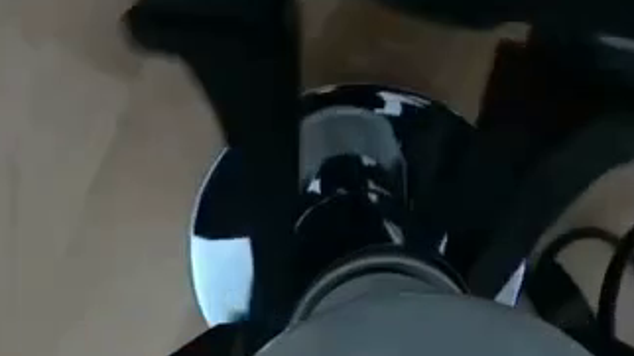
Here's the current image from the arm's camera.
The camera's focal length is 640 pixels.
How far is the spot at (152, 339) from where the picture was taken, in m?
0.208
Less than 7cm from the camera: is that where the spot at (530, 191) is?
No
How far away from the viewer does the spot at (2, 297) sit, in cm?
20.9
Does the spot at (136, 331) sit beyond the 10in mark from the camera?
No
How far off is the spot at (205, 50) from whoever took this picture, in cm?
10.5
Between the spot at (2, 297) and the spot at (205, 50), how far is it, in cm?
14.6
